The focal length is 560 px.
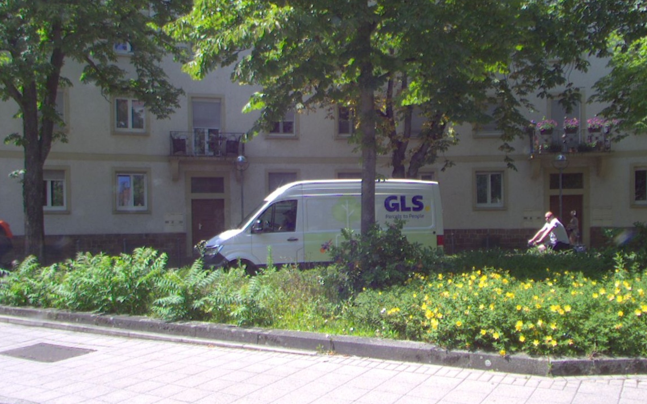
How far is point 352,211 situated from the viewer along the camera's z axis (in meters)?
13.1

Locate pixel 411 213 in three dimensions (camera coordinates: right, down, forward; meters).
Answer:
(2.09, 0.27, 13.27)

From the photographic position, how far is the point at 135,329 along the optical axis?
754cm

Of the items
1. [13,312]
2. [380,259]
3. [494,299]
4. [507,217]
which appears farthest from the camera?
[507,217]

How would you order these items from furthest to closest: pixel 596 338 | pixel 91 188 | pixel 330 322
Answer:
pixel 91 188 → pixel 330 322 → pixel 596 338

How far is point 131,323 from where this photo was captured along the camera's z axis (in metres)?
7.63

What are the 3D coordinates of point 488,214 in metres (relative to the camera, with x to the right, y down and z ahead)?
(7.13, 0.53, 24.25)

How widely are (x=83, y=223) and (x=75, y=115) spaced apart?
4.02m

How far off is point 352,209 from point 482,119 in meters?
4.42

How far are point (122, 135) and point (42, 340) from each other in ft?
52.9

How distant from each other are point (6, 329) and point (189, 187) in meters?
15.0

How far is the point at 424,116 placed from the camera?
66.8 feet

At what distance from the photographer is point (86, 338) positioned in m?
7.49

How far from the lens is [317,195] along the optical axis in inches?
513

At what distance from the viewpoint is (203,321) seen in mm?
7490

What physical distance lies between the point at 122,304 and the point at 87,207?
1499 cm

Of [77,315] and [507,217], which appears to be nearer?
[77,315]

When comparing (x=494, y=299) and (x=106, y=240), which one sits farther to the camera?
(x=106, y=240)

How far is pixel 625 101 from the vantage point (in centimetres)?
1899

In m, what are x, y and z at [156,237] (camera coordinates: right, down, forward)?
(-6.82, 1.42, 22.66)

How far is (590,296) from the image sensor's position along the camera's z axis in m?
5.30

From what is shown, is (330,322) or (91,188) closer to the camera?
(330,322)

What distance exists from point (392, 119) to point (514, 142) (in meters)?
6.49
